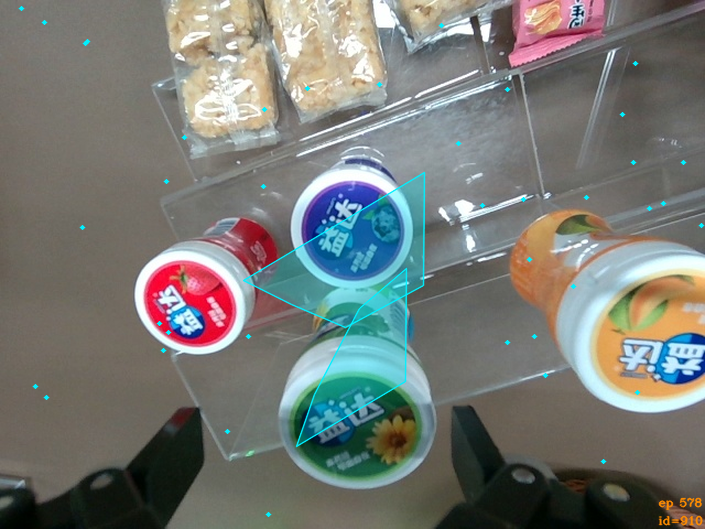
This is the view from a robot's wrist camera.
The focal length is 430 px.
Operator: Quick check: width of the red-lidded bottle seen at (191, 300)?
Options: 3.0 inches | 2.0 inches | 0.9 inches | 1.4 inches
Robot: 2.0 inches
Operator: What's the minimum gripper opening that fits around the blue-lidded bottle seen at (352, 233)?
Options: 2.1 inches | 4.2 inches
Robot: 2.1 inches
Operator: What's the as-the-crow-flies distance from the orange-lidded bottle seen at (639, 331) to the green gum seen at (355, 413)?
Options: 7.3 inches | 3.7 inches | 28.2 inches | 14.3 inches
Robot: 3.7 inches
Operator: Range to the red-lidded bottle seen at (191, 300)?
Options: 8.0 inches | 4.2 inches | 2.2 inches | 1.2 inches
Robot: 8.0 inches
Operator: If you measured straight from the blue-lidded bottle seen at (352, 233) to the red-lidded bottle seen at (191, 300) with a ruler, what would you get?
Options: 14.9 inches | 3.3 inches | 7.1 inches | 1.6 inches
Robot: 3.3 inches
